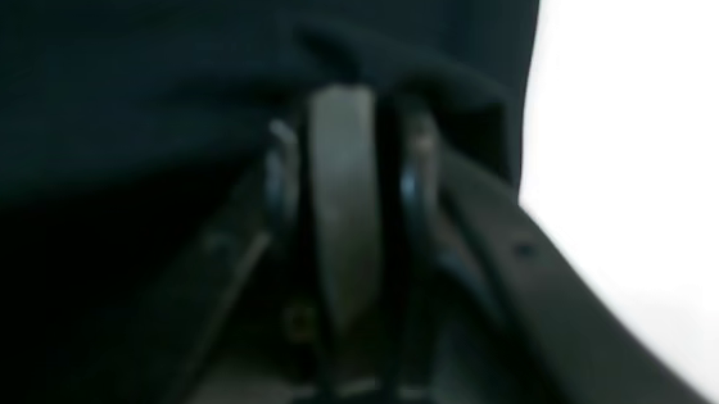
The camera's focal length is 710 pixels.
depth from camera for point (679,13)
23.9 cm.
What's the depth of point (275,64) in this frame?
17.5 cm.
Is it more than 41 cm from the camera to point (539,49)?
No.
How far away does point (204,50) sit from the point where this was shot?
17.6 cm.
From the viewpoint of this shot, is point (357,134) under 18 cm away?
Yes.
